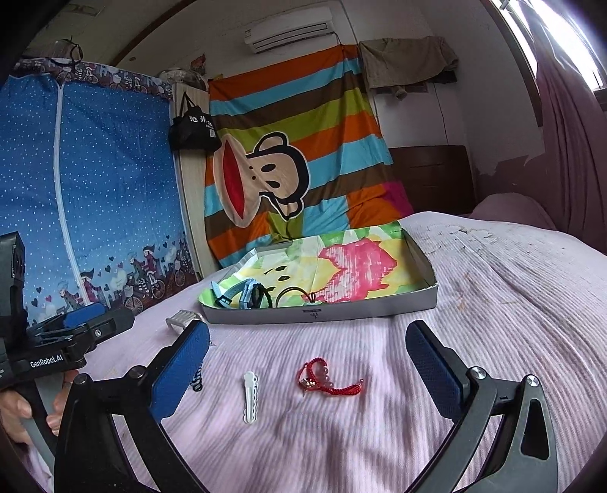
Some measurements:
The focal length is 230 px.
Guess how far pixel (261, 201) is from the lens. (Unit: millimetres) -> 1418 millimetres
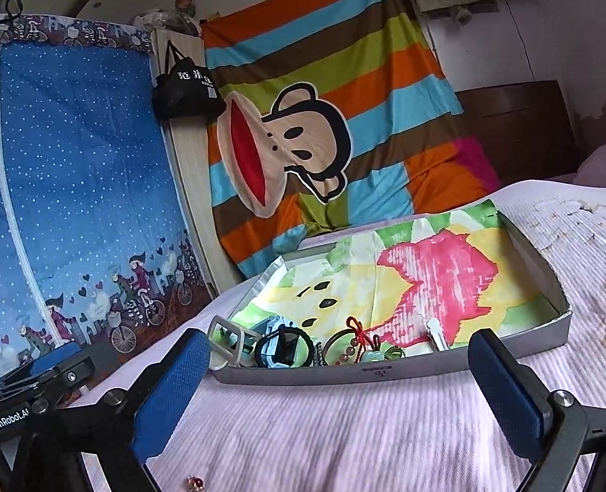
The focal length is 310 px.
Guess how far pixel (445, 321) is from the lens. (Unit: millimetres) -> 266 millimetres
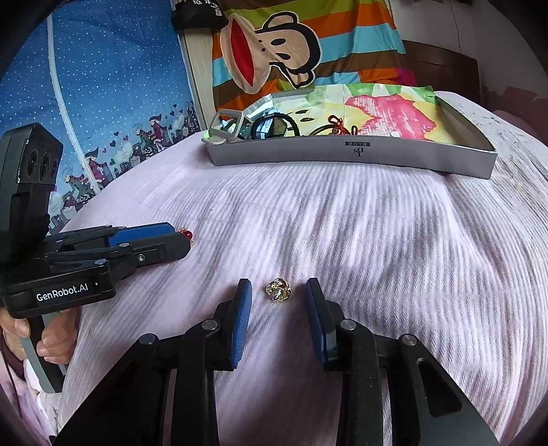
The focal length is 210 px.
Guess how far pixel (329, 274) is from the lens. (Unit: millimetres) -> 111 millimetres
